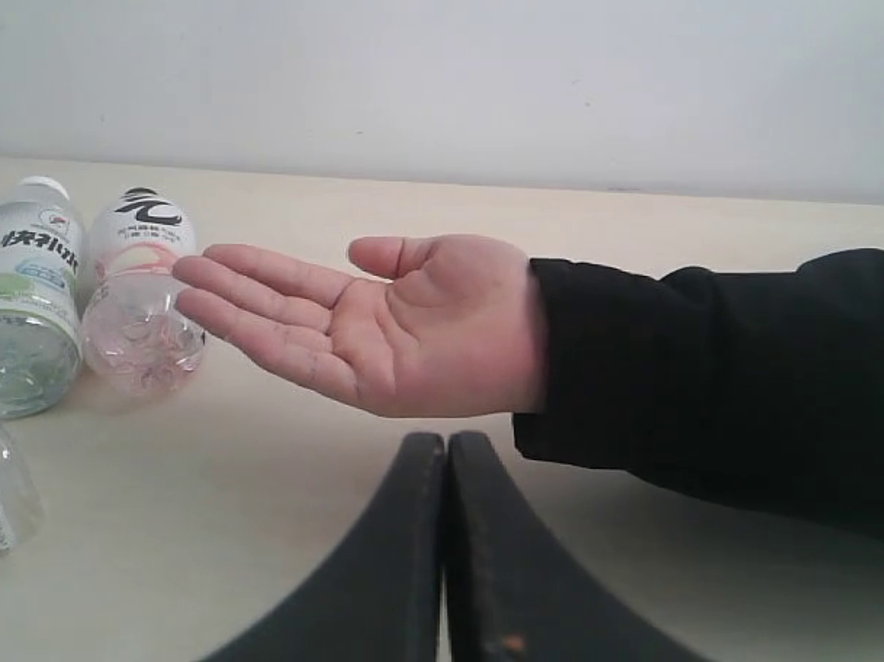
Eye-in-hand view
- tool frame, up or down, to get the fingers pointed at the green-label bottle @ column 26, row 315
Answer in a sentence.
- Shift down.
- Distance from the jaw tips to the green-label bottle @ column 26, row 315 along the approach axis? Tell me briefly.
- 24.4 centimetres forward.
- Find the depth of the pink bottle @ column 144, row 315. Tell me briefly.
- Depth: 38.9 centimetres.
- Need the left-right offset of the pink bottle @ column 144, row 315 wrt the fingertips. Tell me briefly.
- Should be 15.9 centimetres left.
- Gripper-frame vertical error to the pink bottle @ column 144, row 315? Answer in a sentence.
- Move the gripper 7.7 centimetres down.
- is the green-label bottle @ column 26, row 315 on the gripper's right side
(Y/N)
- N
